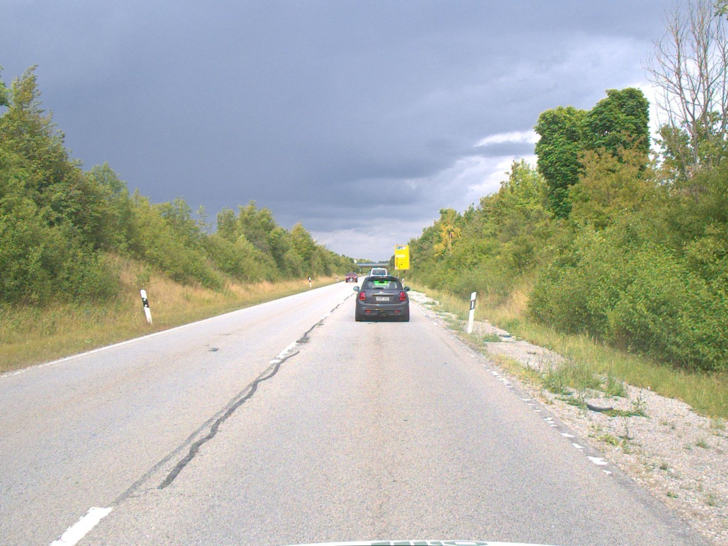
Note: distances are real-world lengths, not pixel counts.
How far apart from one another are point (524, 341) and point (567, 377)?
26.5 feet

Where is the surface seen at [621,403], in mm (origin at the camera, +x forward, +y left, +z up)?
(9044, -3206, -1550)

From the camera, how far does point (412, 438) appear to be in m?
6.84

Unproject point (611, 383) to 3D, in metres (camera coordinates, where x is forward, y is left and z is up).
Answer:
(10.39, -3.54, -1.50)

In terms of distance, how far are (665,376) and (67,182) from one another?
22.3 m

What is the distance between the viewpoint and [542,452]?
636cm

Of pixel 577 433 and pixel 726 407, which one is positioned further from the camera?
pixel 726 407

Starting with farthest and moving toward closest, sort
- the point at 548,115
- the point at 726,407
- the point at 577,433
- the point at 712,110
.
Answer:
the point at 548,115
the point at 712,110
the point at 726,407
the point at 577,433

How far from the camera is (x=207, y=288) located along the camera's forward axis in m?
42.1

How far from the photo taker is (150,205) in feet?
135

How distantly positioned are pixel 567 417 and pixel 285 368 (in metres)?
5.26

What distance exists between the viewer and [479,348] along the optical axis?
1516 centimetres

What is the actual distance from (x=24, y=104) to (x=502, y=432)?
2519 cm

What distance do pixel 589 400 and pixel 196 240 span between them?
45.1 metres

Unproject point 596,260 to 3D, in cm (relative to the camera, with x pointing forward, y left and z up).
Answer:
(1815, -581, 30)

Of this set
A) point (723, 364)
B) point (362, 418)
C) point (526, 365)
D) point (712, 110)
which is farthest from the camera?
point (712, 110)

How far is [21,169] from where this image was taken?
978 inches

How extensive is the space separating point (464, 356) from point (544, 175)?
2901 cm

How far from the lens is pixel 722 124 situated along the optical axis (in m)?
17.4

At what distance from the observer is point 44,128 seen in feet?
89.5

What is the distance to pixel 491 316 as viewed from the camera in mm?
28395

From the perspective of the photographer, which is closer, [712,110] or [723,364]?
[723,364]
